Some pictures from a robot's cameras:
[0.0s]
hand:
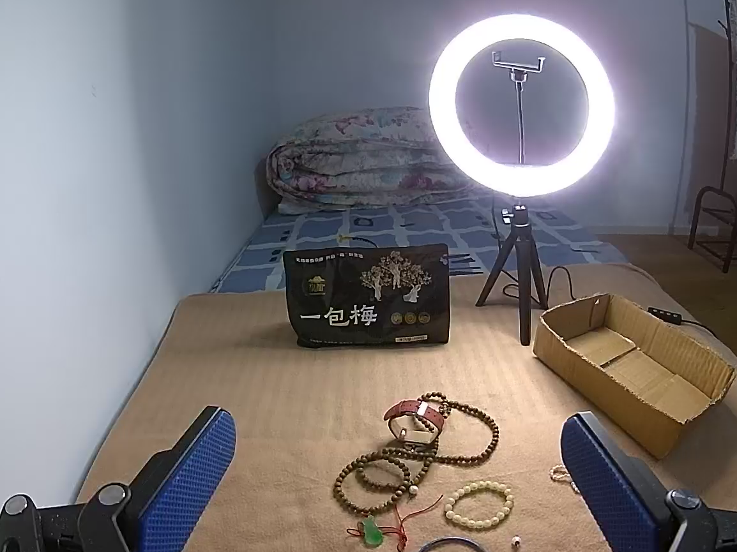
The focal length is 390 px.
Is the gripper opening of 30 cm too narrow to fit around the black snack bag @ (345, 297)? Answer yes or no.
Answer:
No.
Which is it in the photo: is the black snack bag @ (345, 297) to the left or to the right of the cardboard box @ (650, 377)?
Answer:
left
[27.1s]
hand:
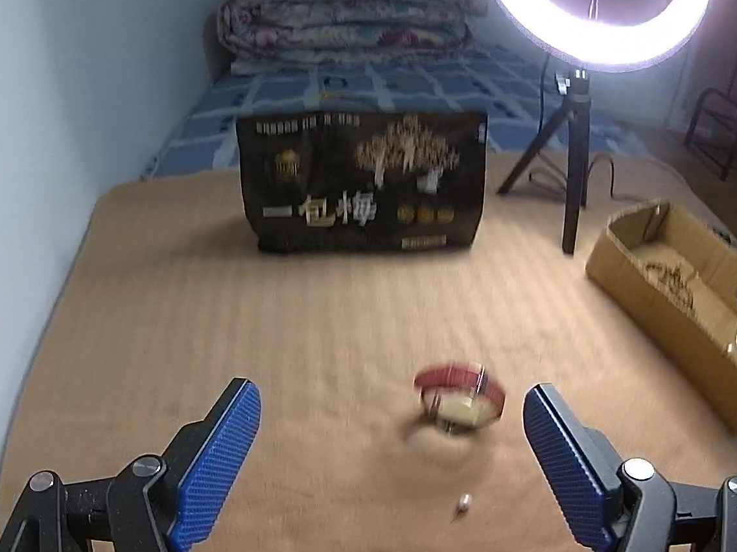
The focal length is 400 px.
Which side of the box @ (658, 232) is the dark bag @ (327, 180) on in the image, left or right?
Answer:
left
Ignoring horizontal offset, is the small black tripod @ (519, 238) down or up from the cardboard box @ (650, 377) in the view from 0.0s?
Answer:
up
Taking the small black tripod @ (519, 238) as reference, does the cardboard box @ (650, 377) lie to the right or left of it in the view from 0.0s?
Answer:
right
